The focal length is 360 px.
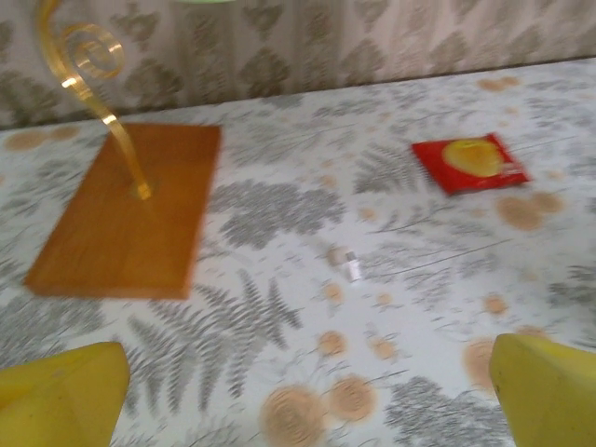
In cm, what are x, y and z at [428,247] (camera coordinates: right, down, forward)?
(11.6, 2.1, 32.9)

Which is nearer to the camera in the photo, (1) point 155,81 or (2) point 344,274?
(2) point 344,274

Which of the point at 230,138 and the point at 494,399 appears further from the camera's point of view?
the point at 230,138

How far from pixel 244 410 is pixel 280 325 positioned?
0.063m

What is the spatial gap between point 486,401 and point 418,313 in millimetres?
73

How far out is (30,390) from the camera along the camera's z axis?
6.6 centimetres

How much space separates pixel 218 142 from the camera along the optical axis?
0.392 metres

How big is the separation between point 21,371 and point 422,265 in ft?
0.956

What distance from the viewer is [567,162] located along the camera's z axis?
1.383ft

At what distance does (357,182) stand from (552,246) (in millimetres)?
193

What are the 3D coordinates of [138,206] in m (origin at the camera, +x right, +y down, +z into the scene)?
(-0.147, -0.016, 0.326)

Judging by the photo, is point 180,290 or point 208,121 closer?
point 180,290

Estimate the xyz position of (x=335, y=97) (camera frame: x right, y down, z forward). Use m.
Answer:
(0.047, -0.172, 0.492)

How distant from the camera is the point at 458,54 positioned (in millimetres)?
549

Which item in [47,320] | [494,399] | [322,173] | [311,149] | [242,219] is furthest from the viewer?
[311,149]

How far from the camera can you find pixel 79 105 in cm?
43.8

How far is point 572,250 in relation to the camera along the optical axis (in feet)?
1.093

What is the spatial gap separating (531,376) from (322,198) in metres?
0.292

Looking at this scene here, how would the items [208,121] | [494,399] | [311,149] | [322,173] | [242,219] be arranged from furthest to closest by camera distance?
[208,121]
[311,149]
[322,173]
[242,219]
[494,399]

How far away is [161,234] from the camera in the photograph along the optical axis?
306mm

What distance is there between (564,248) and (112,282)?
39.5cm

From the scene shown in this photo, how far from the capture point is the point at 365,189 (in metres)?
0.375

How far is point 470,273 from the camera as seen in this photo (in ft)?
1.024
